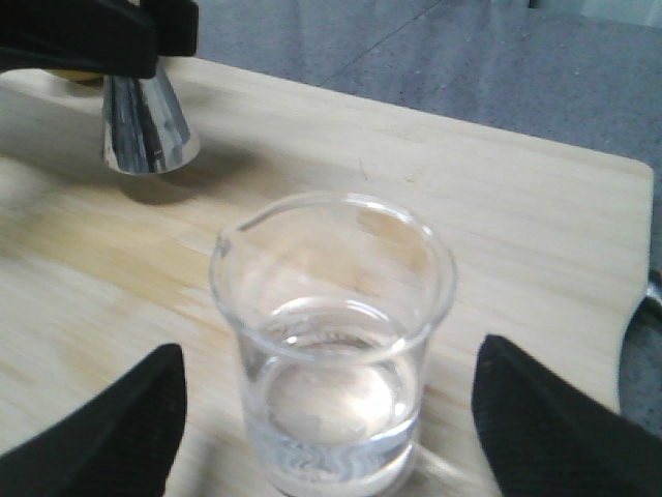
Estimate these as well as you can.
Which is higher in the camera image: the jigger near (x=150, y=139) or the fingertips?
The jigger near (x=150, y=139).
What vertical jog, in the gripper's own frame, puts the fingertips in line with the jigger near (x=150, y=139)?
Up: 0.036 m.
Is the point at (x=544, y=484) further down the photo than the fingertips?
Yes.
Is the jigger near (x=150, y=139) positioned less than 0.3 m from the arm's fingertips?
Yes.
